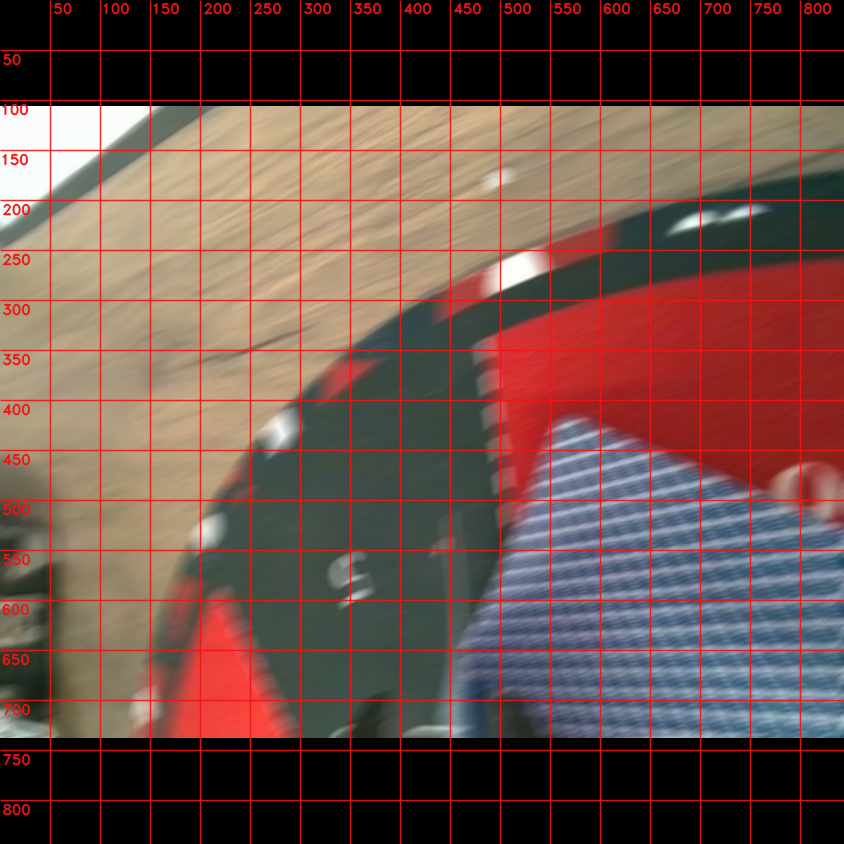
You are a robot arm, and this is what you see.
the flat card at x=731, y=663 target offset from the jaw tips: right by 47 millimetres, up by 3 millimetres, forward by 11 millimetres
